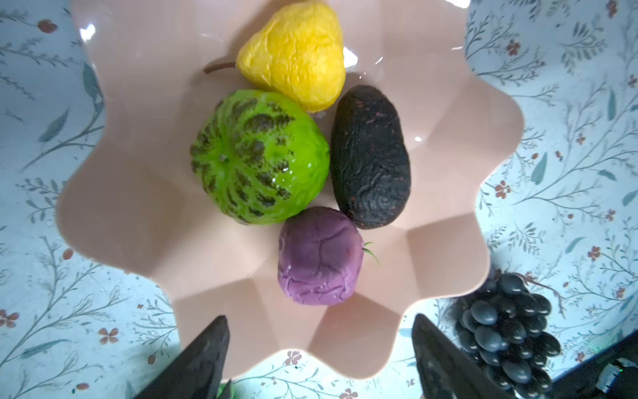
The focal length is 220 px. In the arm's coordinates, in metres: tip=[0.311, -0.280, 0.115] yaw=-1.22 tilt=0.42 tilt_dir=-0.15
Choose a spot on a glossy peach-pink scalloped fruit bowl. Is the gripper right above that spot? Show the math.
Glossy peach-pink scalloped fruit bowl: at (138, 207)
Going straight down, the gripper lands at: (304, 288)
Offset right in the picture ~ -0.088 m
Offset up in the picture ~ 0.045 m
Picture right, in the arm's axes = (cos(yaw), sin(yaw)) = (cos(-1.22), sin(-1.22)) = (0.344, -0.939)
Picture up, in the arm's axes = (-sin(yaw), cos(yaw)) = (0.939, 0.344)
Move = offset right * picture right + offset up * picture up = -0.088 * (0.344, -0.939) + 0.045 * (0.939, 0.344) = (0.012, 0.098) m
Goal = tip + move = (0.311, -0.280) + (0.012, 0.098) = (0.323, -0.182) m
Length of the move = sqrt(0.012**2 + 0.098**2) = 0.099 m
Lined up (within 0.02 m)? 0.099 >= 0.02, so no
